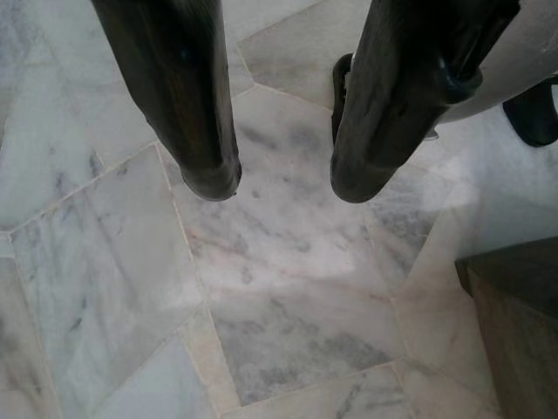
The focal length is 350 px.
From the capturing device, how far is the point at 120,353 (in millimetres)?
637

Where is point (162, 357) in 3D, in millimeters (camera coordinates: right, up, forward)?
(-223, -279, 632)

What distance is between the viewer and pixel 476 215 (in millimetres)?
614

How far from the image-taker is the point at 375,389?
0.617 m

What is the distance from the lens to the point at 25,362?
645 mm

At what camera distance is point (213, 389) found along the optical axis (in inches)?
24.61

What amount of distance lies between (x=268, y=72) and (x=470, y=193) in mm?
422

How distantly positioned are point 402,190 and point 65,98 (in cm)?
65.1

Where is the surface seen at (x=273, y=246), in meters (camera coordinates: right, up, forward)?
(-0.018, -0.073, 0.628)

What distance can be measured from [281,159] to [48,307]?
0.522 m

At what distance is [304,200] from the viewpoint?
625mm

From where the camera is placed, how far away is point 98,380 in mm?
638

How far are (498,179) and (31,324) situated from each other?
2.963ft

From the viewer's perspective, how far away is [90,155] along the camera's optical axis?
0.646 metres

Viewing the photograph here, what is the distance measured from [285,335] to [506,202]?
0.460 meters

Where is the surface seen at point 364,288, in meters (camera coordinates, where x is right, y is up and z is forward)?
(0.146, -0.148, 0.621)

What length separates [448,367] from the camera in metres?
0.614

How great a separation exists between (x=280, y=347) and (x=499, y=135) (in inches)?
21.51
